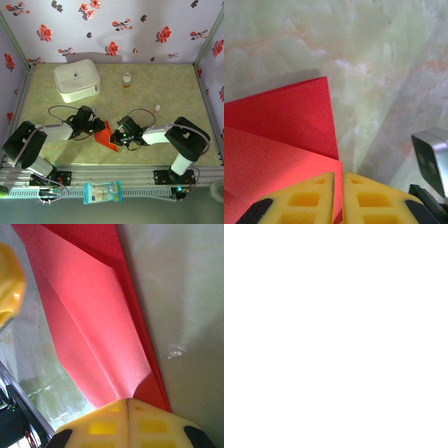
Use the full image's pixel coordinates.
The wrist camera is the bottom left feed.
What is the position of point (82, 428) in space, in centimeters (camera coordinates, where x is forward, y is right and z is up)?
(6.5, -1.0, -3.3)

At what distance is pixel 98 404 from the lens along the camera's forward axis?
4.68 inches

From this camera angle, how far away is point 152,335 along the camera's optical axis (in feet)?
0.232

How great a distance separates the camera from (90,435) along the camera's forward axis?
0.061 metres

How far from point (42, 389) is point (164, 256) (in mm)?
212

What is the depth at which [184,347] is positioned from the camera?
0.201ft

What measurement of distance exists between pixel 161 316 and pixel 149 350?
15 mm

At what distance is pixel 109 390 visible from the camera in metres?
0.103

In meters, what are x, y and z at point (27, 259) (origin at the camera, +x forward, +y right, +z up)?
(0.144, -0.065, 0.059)

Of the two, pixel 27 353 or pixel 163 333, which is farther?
pixel 27 353

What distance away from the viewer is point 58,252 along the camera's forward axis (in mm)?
96

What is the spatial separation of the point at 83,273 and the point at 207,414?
7.8cm

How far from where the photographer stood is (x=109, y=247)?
0.070m

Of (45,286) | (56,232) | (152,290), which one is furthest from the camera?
(45,286)

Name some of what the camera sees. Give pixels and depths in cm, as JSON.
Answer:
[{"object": "red paper", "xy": [100, 317], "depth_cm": 8.7}]

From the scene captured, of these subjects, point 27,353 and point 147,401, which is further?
point 27,353

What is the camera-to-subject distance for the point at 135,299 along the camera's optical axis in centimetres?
7.0
